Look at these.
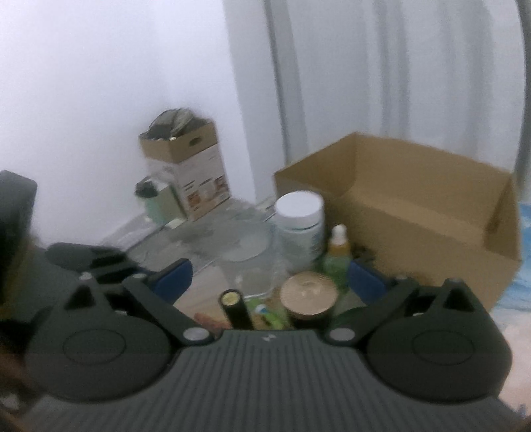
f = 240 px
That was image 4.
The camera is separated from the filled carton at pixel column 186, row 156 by 1192 mm.
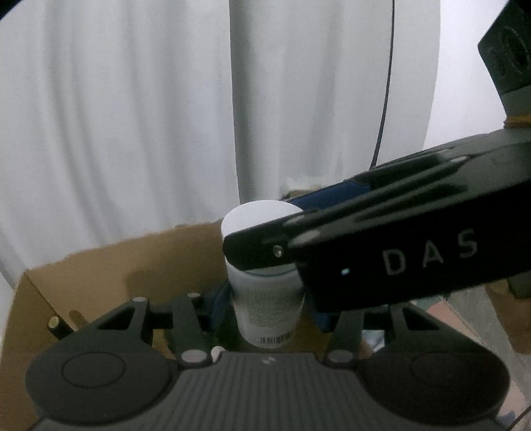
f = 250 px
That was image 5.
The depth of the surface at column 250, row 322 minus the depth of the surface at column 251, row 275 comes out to 22 mm.
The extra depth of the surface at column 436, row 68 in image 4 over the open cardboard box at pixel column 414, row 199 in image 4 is 323 mm.
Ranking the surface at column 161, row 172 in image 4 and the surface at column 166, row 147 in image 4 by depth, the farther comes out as the surface at column 161, row 172 in image 4.
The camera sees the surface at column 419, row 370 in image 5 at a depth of 48 mm.
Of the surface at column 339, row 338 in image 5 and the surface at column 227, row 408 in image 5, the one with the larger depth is the surface at column 339, row 338 in image 5.
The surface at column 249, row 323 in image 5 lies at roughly 125 mm from the camera.
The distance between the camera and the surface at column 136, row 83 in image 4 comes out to 1218 mm.
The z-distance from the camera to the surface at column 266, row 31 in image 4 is 1047 mm.
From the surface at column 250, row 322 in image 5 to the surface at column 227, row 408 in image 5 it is 82 mm.
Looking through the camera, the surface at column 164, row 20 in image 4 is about 1068 mm away.
